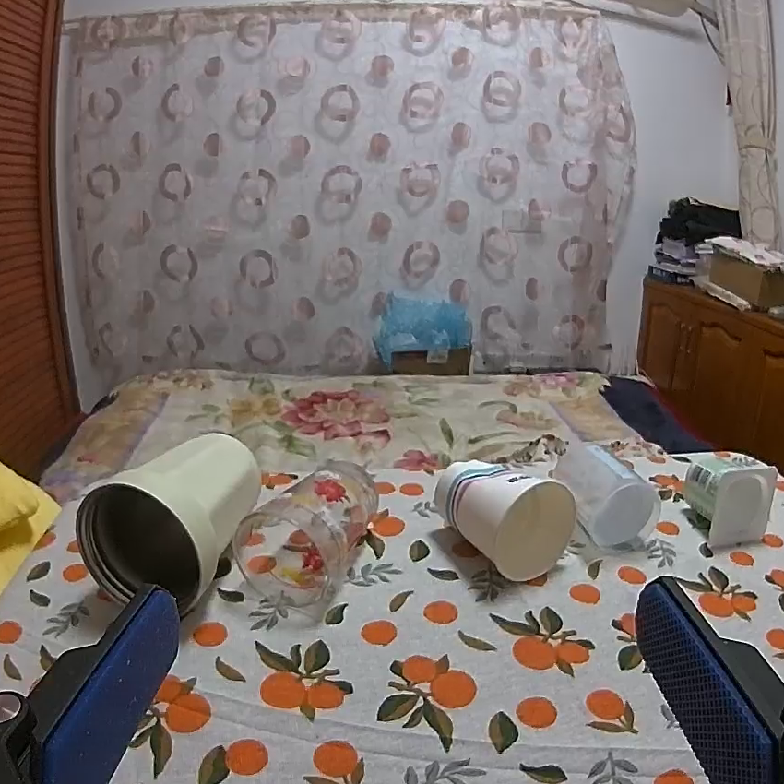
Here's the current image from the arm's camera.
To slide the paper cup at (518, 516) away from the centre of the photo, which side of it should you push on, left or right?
left
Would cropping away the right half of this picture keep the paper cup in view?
no
